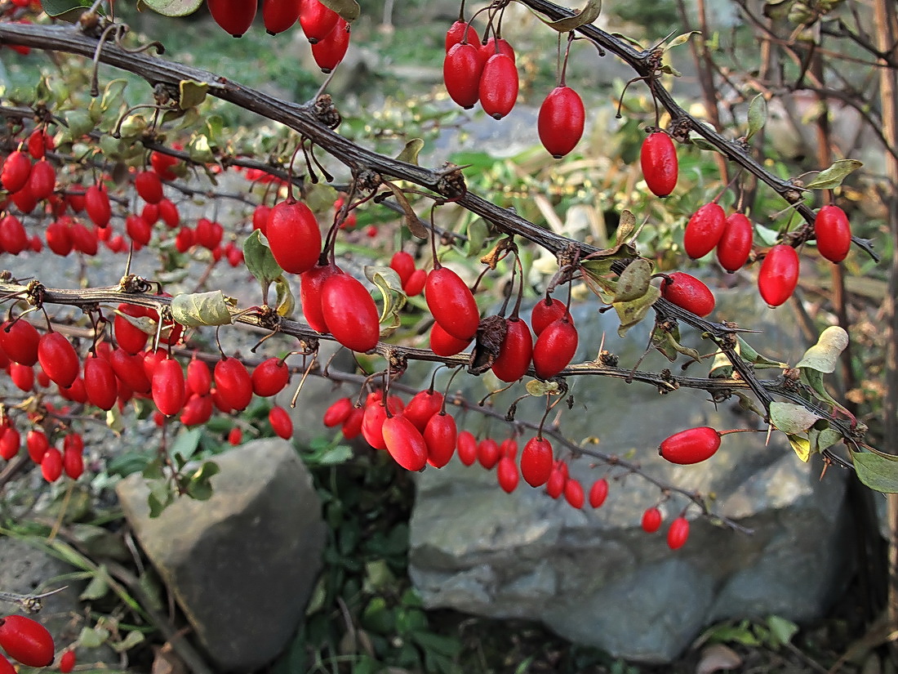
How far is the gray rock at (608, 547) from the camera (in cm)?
26.3
